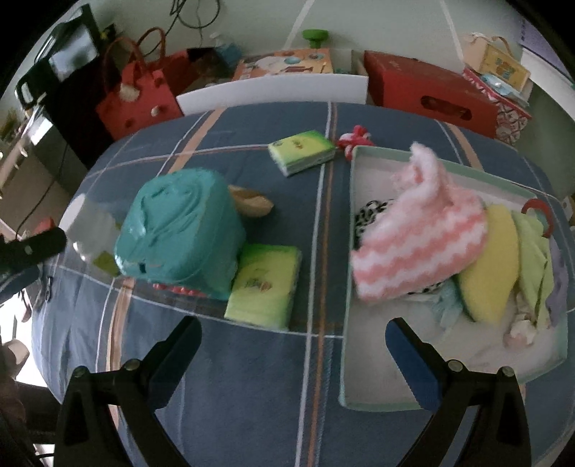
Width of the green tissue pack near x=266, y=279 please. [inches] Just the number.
1.8
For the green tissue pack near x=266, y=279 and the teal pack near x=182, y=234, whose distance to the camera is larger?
green tissue pack
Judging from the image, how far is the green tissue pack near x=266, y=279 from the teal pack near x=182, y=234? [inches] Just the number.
2.8
